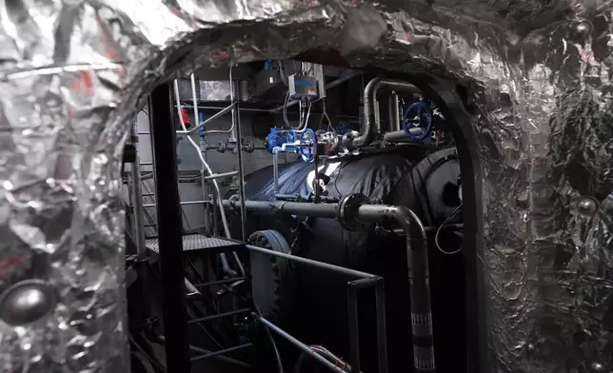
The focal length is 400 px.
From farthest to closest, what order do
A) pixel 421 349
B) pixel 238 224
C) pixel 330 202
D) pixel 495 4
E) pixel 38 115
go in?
pixel 238 224, pixel 330 202, pixel 421 349, pixel 495 4, pixel 38 115

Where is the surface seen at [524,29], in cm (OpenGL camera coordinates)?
(61, 44, -112)

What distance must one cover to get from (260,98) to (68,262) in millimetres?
3823

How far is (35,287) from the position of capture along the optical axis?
1.86ft

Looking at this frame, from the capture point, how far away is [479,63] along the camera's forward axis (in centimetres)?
107

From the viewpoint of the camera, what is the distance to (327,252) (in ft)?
7.64

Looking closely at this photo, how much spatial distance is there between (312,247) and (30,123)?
79.1 inches

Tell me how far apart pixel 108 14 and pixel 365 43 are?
54 cm

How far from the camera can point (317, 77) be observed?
313 cm

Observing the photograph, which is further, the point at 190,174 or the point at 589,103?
the point at 190,174

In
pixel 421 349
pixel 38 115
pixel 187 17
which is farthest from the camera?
pixel 421 349

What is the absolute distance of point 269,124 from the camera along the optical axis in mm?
4652

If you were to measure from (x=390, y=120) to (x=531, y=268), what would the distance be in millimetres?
1912

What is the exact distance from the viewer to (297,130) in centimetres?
346

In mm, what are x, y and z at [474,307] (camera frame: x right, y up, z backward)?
(490, -354, -1165)

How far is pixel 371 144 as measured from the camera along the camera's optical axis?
269 cm

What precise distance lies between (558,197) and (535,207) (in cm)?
7

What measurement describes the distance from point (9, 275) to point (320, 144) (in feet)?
6.53

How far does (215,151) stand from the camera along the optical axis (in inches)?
171

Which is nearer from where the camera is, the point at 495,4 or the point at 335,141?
the point at 495,4

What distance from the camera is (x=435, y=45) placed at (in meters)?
1.01

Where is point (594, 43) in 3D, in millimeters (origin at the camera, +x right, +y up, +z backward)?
(794, 395, -1103)

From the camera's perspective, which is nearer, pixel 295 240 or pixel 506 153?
pixel 506 153
